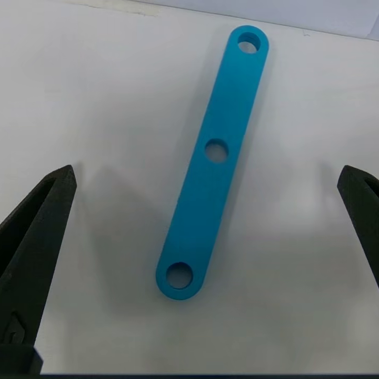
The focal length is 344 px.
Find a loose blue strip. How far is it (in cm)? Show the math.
Location: (210, 163)
Opposite edges: (191, 156), (235, 169)
Size in the image = √((235 − 191)² + (169 − 156)²) = 46 px
Real size ≈ 1.8 cm
Depth = focal length × real size ÷ size in the image = 344 × 1.8 ÷ 46 = 13.5 cm
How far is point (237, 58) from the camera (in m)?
0.152
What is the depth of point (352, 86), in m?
0.163
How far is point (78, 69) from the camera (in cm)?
15.3
